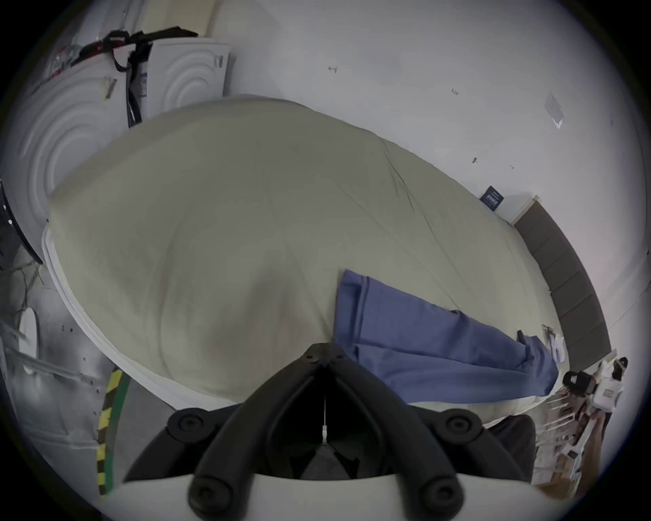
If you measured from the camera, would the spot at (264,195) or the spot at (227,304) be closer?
spot at (227,304)
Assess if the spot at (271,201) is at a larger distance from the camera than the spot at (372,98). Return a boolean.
False
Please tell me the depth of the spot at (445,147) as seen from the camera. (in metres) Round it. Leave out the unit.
0.86
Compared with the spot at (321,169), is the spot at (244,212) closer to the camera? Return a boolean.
True
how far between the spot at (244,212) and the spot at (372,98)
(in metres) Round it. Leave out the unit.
1.03
